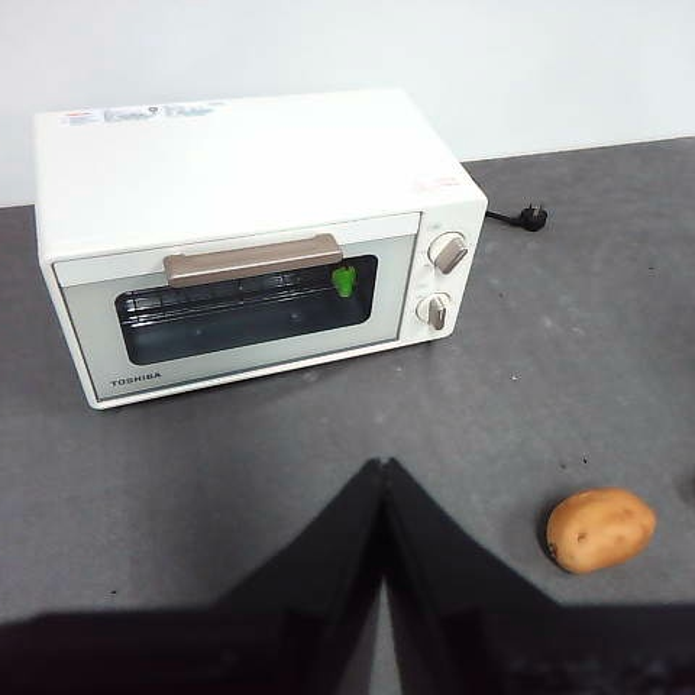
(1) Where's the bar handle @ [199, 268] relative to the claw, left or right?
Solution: Left
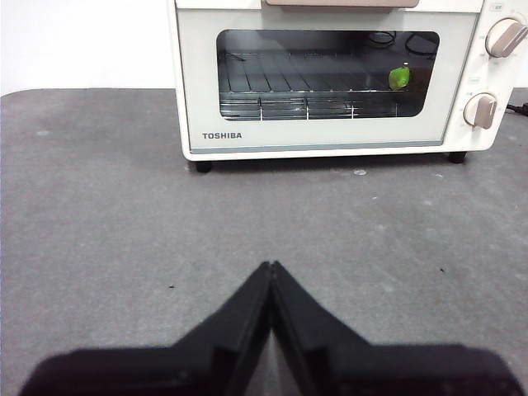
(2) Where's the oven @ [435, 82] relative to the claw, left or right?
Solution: Right
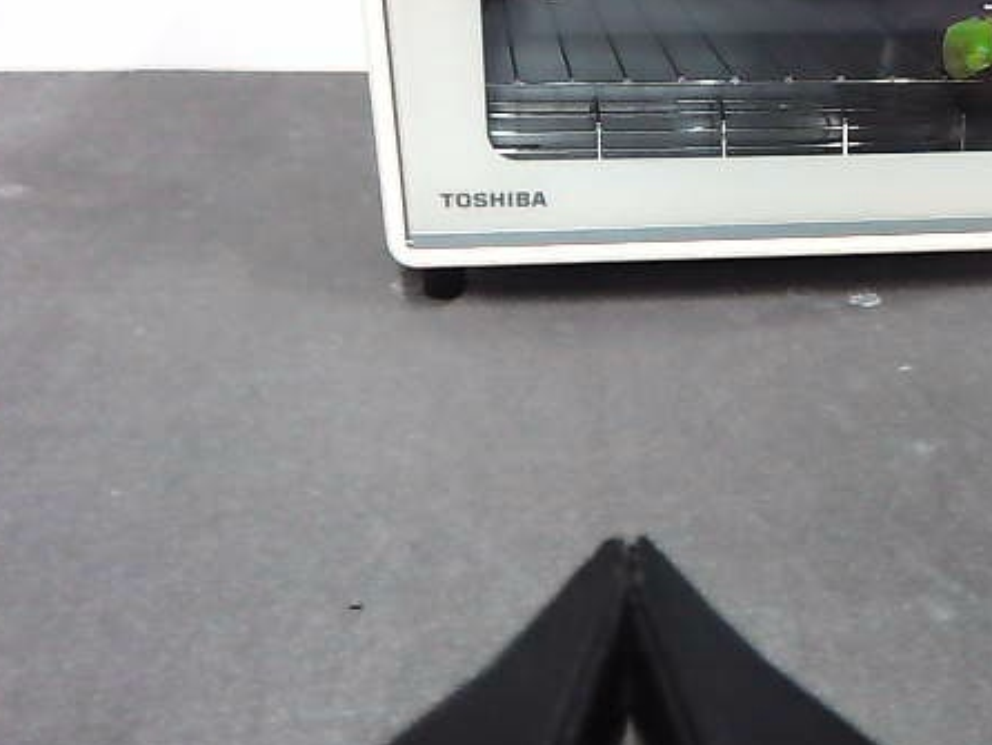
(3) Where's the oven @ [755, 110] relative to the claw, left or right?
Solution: Right
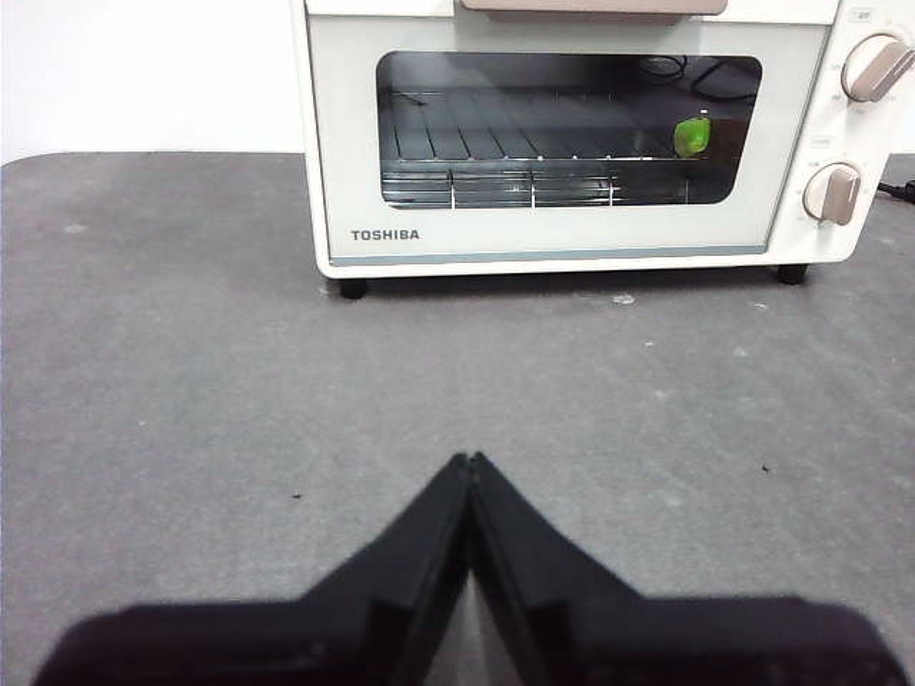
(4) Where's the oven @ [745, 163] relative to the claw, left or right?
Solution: Right
